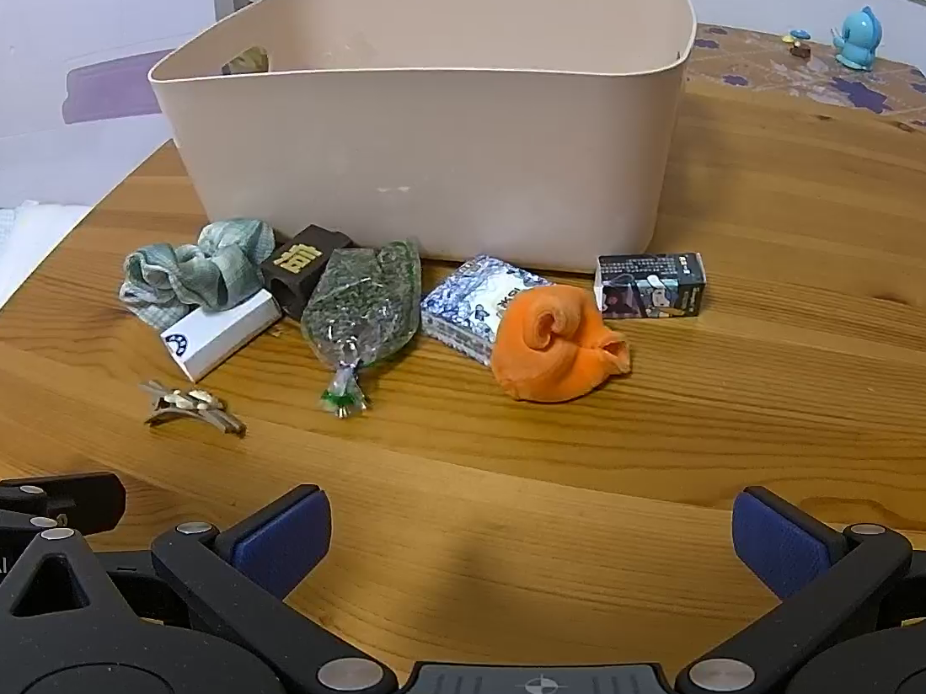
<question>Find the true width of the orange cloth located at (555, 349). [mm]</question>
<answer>50 millimeters</answer>
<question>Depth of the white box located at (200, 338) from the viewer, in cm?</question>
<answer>28.0 centimeters</answer>
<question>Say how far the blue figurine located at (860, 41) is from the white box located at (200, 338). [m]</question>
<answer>0.658 meters</answer>
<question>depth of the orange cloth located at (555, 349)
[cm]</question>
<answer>25.3 centimeters</answer>
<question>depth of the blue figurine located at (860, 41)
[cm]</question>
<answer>54.9 centimeters</answer>
